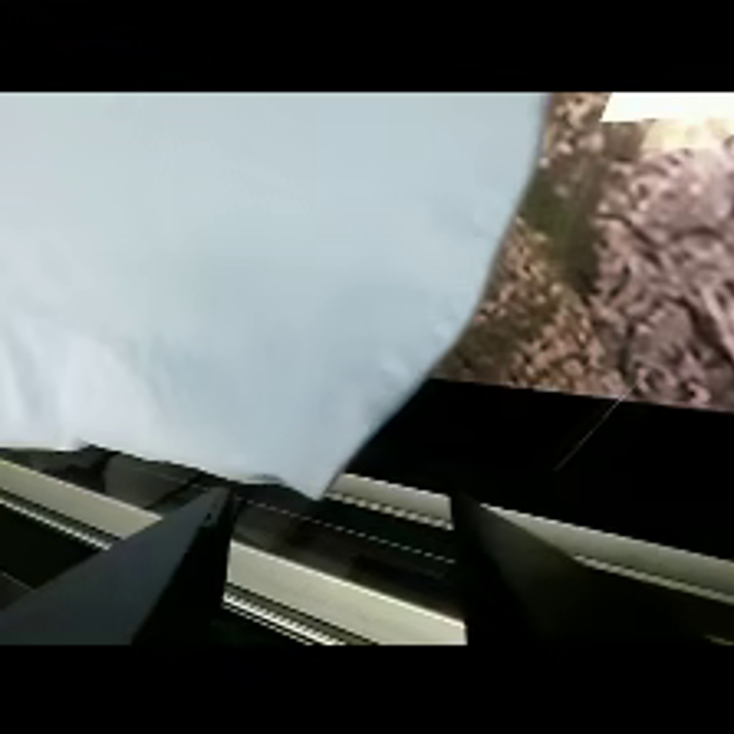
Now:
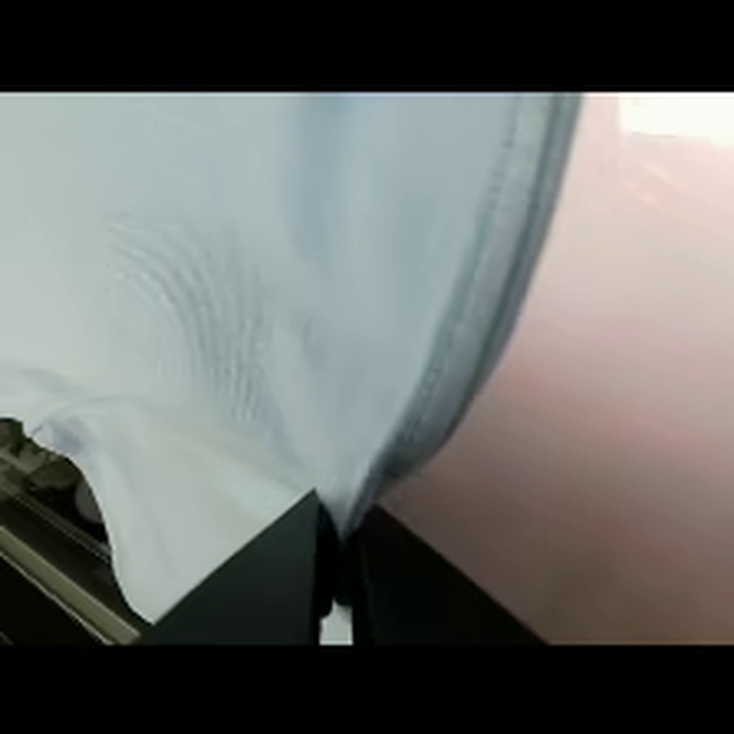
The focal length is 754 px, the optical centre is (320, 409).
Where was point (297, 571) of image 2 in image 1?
on the gripper
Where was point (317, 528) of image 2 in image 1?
on the gripper
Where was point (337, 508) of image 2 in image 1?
on the gripper
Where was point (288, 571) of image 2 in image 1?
on the gripper
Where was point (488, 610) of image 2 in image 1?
on the gripper
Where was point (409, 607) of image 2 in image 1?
on the gripper
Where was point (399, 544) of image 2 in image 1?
on the gripper
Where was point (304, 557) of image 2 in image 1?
on the gripper
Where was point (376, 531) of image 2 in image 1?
on the gripper
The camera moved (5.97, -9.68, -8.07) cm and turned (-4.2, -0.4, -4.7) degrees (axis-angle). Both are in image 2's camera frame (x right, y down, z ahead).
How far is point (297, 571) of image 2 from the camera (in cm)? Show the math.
In image 1: it moves with the camera, so can't triangulate
Depth ≈ 12.1 cm
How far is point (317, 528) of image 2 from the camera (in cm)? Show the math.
In image 1: it moves with the camera, so can't triangulate
Depth ≈ 13.9 cm
